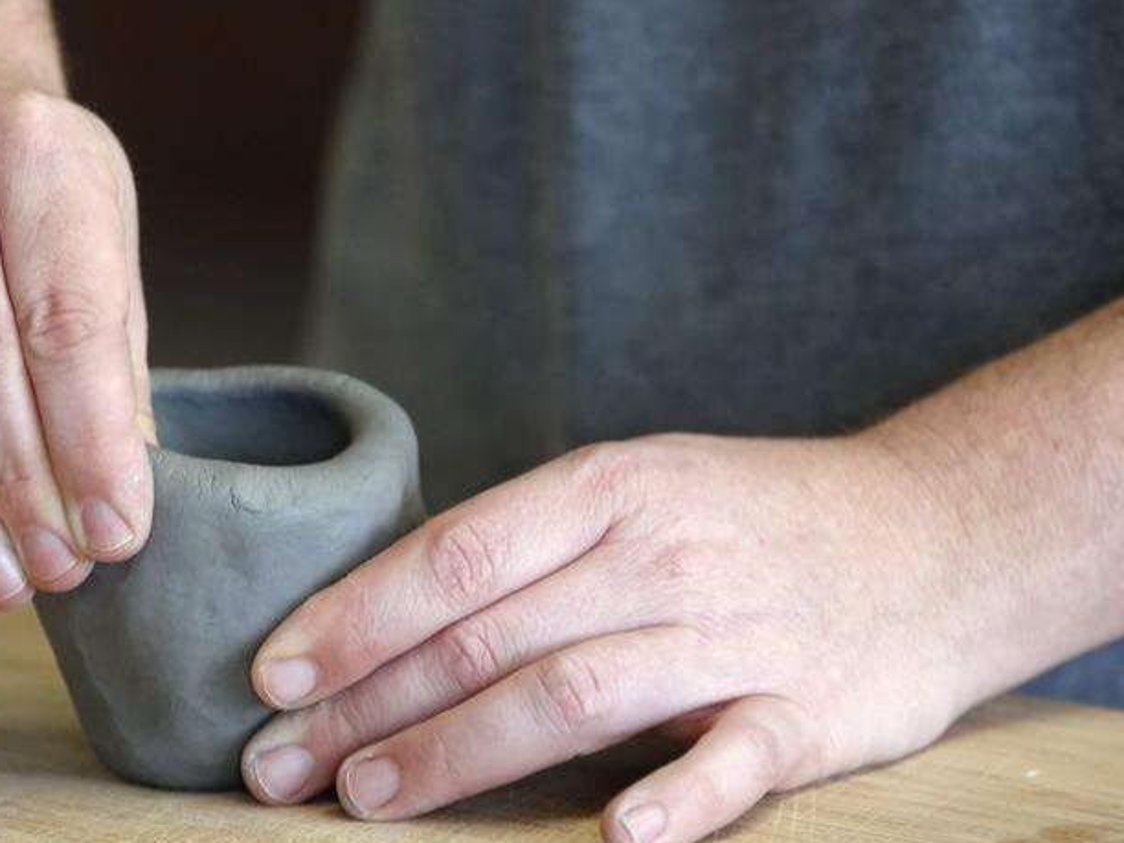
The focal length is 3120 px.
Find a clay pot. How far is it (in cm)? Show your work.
Location: (228, 559)
Opposite edges: (103, 761), (342, 379)
Apparent span = sqrt((342 - 103)^2 + (761 - 379)^2) = 451 px
Physical span: about 10.4 cm
Depth = focal length * physical span / apparent span = 3120 * 10.4 / 451 = 71.9 cm
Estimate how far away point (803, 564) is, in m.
0.741
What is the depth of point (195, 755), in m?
0.725
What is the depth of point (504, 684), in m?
0.706
